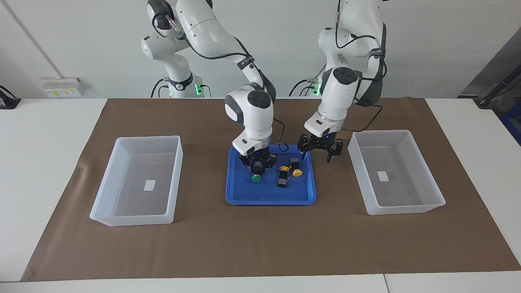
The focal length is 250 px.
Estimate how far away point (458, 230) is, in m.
0.89
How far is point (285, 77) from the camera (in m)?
1.95
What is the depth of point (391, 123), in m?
1.17
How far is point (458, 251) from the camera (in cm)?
84.2
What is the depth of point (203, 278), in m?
0.78
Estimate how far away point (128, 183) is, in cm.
95.5
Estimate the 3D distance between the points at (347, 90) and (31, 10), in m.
1.86
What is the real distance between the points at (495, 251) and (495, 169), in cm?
37.4
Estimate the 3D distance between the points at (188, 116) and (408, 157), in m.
0.97
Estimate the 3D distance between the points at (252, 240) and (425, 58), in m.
1.87
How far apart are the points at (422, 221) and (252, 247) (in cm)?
61.6
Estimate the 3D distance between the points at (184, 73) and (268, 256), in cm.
93.1
